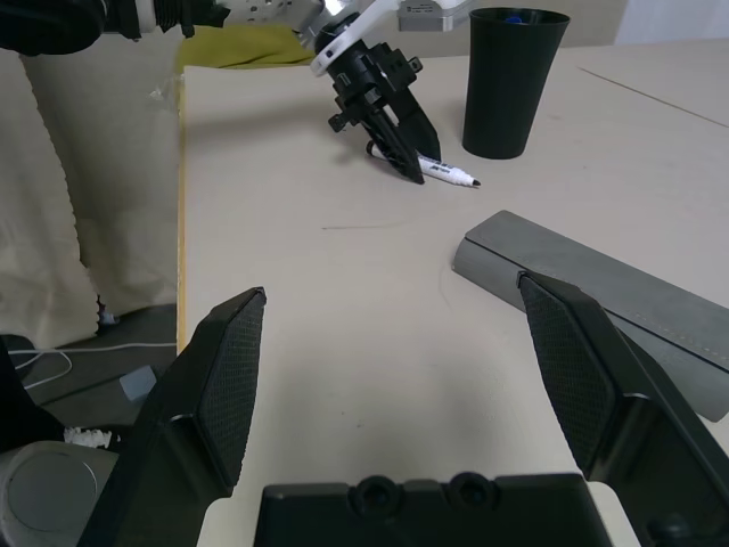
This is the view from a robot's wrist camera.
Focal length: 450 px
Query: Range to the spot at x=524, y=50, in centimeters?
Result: 35.2 centimeters from the camera.
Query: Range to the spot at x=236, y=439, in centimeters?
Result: 9.7 centimeters from the camera.
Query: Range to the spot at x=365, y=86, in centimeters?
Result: 34.8 centimeters from the camera.
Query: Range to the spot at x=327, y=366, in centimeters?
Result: 23.7 centimeters from the camera.
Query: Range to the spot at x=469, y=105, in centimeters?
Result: 40.7 centimeters from the camera.
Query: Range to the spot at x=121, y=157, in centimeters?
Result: 94.1 centimeters from the camera.
